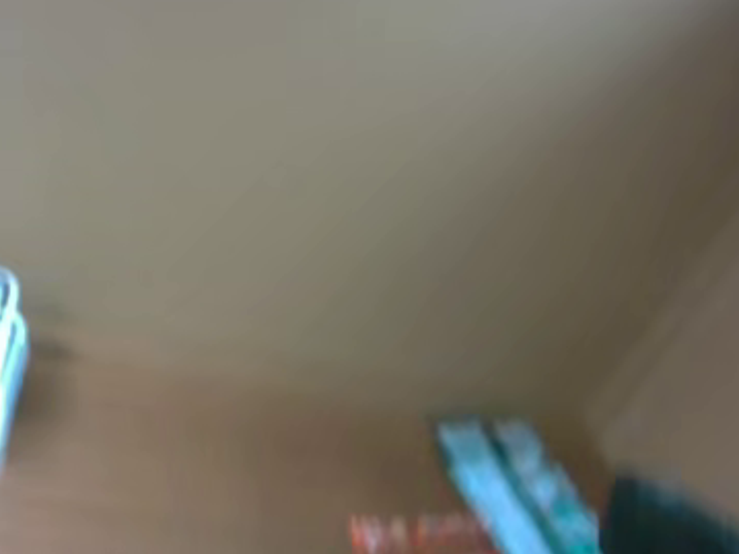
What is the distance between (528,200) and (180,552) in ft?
1.54

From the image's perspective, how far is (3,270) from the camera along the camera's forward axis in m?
0.63

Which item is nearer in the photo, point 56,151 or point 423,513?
point 56,151

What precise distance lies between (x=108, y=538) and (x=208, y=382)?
22.8 centimetres

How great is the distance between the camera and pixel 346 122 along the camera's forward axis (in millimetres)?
613

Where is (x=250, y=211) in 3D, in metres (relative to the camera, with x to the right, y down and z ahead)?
(-0.118, -0.065, 0.645)

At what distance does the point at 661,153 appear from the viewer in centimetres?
69.1

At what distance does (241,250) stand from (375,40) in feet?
0.79

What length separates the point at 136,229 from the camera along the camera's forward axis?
2.082ft

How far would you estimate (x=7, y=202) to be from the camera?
1.951ft

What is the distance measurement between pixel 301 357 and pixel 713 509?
1.529 feet

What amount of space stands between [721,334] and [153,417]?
0.62 meters

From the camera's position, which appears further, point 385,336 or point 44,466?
point 385,336

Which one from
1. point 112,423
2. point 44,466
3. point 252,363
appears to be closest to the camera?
point 44,466

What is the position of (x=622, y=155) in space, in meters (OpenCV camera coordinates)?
(0.244, -0.119, 0.685)

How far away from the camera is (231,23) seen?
0.55m

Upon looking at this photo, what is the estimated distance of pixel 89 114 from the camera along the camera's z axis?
1.851 feet

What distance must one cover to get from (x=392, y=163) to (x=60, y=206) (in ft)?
1.05

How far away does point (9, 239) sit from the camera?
0.61 m

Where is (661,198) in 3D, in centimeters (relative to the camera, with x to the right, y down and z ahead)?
(29.4, -8.1, 72.1)

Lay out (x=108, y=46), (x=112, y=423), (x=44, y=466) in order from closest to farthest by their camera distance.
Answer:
(x=108, y=46) < (x=44, y=466) < (x=112, y=423)

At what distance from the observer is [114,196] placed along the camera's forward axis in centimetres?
61.1

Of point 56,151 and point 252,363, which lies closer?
point 56,151
